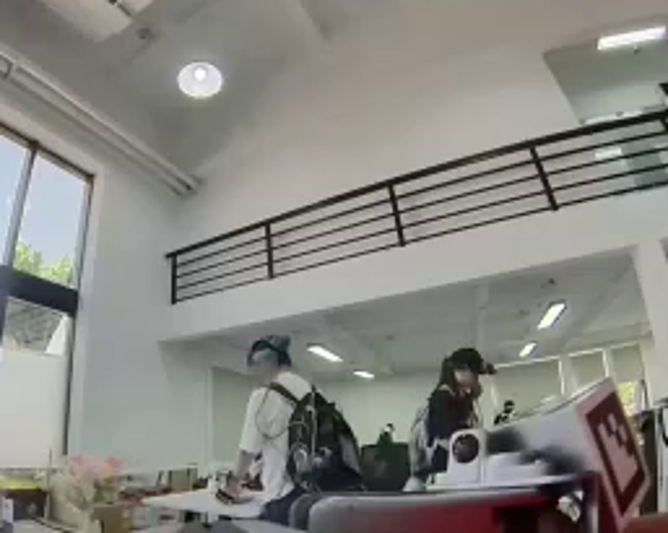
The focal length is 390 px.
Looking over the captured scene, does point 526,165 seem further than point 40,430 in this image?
Yes

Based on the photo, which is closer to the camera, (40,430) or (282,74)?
(40,430)

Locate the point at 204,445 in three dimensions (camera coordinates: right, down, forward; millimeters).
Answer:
(-1616, 2396, 4701)

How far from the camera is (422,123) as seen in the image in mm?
4294

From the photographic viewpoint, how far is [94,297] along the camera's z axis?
3.601 m

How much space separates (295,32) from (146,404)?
15.792ft

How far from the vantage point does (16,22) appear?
298.4 centimetres

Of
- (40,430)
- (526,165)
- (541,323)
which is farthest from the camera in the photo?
(541,323)

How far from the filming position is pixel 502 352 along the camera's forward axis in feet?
22.162

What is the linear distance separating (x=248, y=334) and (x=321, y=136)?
2.489 meters

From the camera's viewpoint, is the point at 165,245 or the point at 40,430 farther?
the point at 165,245

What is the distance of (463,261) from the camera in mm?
3672

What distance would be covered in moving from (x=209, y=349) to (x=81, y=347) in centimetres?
216.9

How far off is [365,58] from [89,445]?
5.314 metres

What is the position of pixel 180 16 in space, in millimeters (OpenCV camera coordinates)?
(-1482, -2872, 3944)

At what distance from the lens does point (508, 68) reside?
13.715 feet

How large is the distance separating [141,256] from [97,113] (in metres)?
1.767

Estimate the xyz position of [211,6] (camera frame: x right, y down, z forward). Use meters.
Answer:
(-1.135, -2.960, 4.007)

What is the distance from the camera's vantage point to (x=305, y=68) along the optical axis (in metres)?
5.010

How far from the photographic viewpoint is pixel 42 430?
9.095ft

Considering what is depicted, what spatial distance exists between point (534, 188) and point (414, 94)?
62.48 inches

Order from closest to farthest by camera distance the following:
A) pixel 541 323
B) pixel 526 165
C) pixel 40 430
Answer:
1. pixel 40 430
2. pixel 526 165
3. pixel 541 323

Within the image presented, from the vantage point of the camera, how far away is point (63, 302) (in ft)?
11.041
